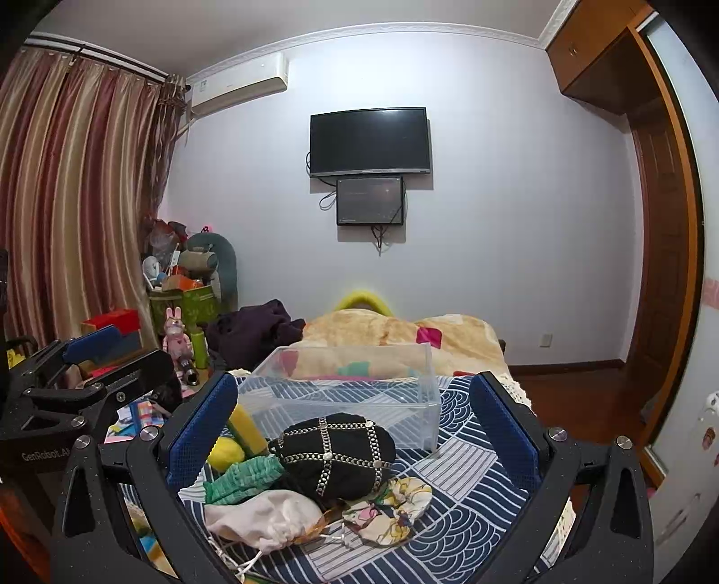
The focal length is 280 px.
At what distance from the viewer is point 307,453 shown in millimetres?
222

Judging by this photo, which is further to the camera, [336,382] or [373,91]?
[373,91]

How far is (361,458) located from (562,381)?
1943 mm

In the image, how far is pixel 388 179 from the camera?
58.48 inches

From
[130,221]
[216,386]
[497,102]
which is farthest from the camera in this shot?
[130,221]

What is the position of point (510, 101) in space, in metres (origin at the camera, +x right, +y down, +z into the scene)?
(1.051, -1.306, 1.258)

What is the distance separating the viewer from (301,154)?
5.323 ft

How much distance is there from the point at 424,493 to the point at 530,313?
5.628 ft

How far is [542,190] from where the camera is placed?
135.3 cm

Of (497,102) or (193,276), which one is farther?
(193,276)

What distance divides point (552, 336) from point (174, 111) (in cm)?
341.6

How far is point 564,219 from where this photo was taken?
4.434ft

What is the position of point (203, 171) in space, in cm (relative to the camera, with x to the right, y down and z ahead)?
(-114.9, -98.9, 177.8)

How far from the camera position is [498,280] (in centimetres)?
154.0

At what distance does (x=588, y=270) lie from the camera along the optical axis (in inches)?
53.92

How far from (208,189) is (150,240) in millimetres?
611

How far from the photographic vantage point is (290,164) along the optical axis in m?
1.648

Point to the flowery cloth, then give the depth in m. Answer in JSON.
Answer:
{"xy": [391, 508], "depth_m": 0.202}
